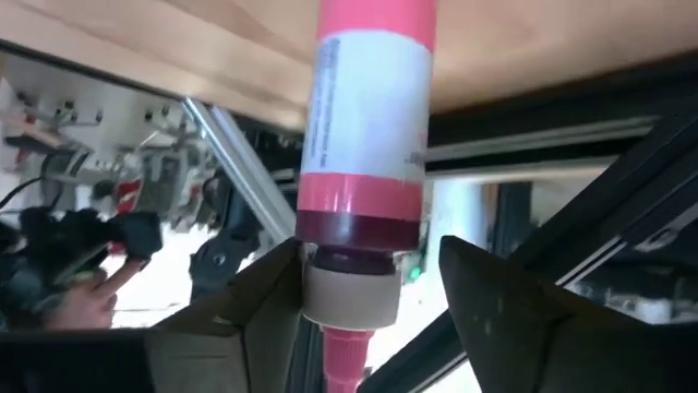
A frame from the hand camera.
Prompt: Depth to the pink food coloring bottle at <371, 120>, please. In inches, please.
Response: 3.2 in or so.

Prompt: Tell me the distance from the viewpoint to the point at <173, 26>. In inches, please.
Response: Looks like 5.4 in.

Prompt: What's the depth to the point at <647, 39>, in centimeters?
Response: Depth: 11.1 cm.

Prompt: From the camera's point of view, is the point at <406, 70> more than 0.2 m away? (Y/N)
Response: N

